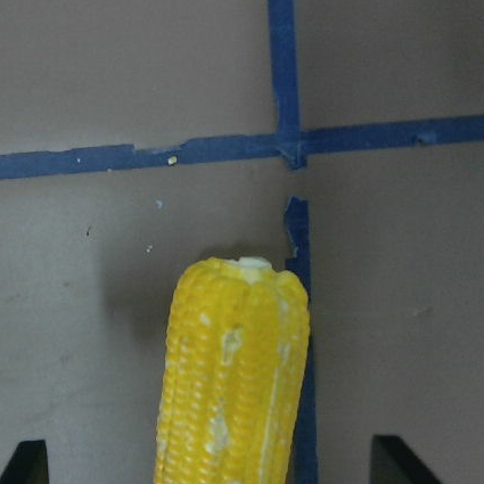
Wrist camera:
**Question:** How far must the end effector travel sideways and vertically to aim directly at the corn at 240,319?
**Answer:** right by 1.2 cm; up by 3.8 cm

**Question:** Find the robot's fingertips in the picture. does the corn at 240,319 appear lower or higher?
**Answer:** higher

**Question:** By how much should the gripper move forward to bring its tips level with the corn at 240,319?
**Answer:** about 1.1 cm

